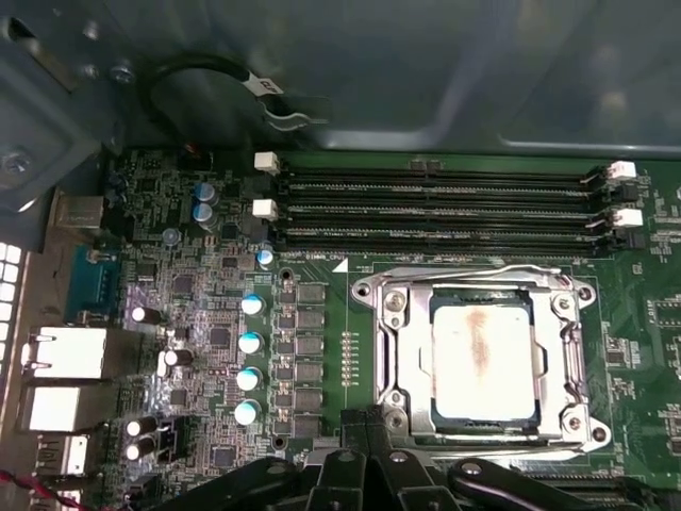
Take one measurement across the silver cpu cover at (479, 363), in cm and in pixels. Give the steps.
True size ≈ 8.3 cm
Opposite edges: (375, 366), (583, 361)
Apparent size = sqrt((583 - 375)^2 + (366 - 361)^2) = 208 px
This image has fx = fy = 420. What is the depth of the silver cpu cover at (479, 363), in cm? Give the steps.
Distance from the camera = focal length * true size / apparent size = 420 * 8.3 / 208 = 16.8 cm
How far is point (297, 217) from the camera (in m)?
0.178
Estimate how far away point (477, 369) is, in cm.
16.3
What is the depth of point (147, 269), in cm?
17.5
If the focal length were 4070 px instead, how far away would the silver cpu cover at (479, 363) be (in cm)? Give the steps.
Distance from the camera = focal length * true size / apparent size = 4070 * 8.3 / 208 = 162.4 cm
